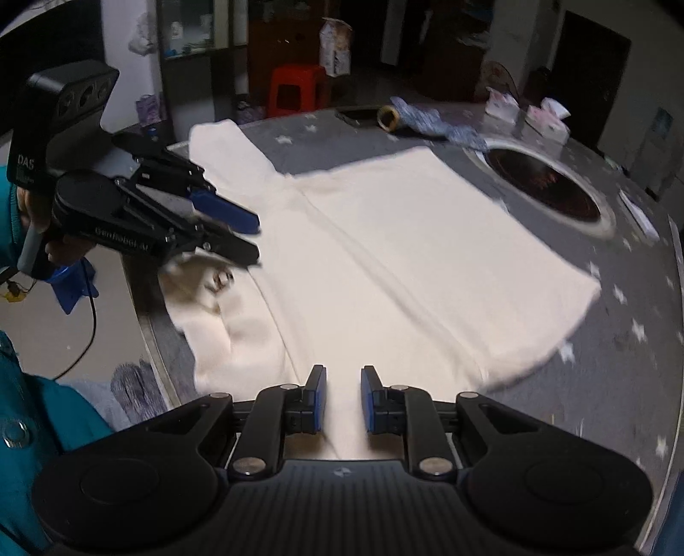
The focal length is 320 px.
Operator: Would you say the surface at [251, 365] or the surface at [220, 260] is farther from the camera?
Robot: The surface at [220, 260].
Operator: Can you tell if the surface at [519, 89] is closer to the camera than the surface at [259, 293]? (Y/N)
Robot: N.
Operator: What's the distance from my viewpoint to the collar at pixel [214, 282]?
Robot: Roughly 21.1 cm.
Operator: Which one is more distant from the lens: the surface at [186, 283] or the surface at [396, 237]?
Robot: The surface at [396, 237].
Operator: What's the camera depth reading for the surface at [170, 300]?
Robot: Roughly 19.8 cm.
